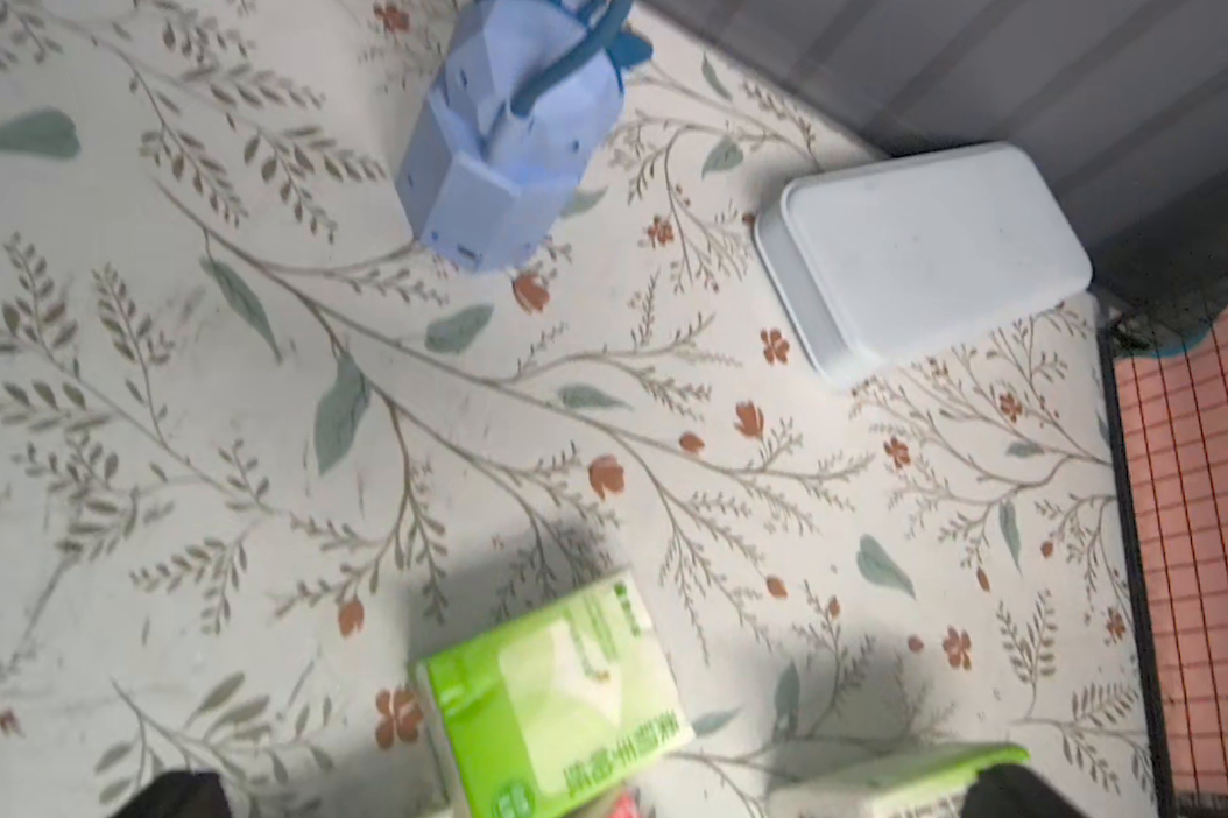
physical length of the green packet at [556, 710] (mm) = 73
